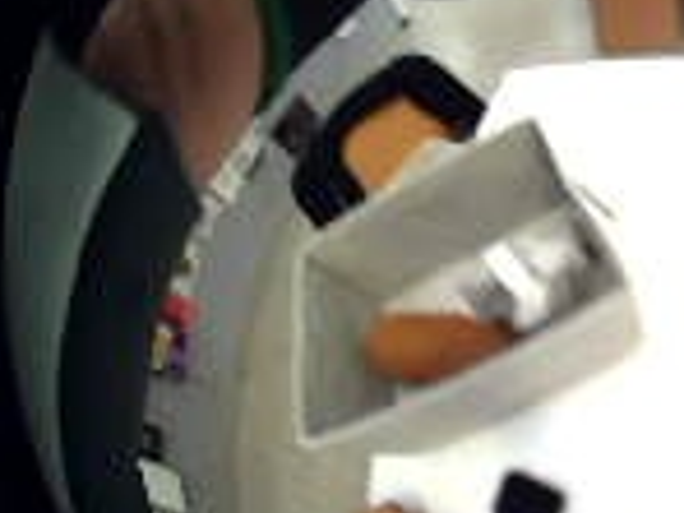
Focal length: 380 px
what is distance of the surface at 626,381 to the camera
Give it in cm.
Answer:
29.6
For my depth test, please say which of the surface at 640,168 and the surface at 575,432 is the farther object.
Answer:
surface at 640,168
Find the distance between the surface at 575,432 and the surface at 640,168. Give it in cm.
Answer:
37.2
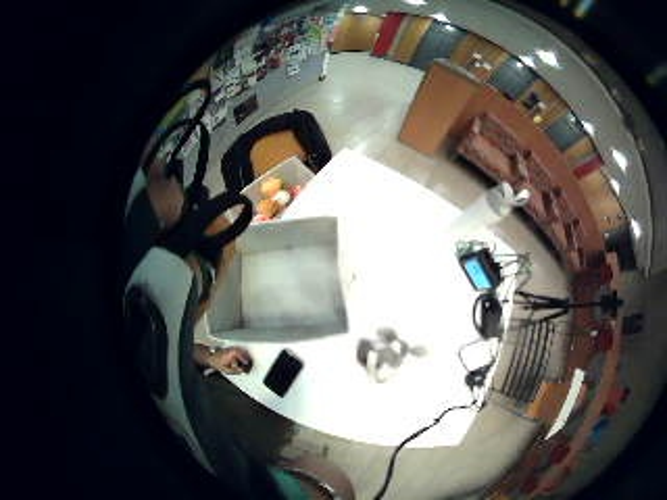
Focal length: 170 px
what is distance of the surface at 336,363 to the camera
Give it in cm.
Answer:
38.2
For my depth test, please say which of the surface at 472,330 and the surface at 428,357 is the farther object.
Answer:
surface at 472,330
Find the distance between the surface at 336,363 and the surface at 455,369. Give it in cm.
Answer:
38.9
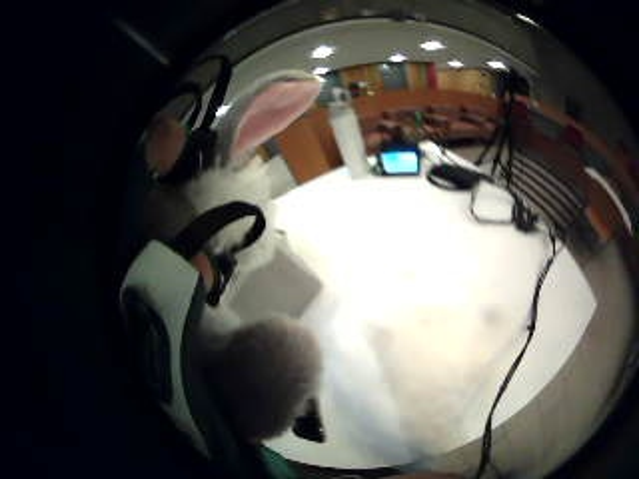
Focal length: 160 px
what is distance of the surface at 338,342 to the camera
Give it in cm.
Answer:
26.1
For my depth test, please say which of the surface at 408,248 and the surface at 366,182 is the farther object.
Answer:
surface at 366,182
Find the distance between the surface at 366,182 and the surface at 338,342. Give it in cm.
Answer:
50.9
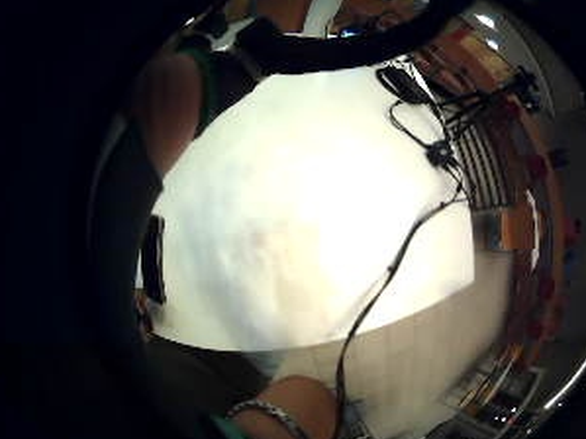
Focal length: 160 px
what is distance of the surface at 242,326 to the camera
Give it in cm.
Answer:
22.3
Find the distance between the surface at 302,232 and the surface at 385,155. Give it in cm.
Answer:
20.1
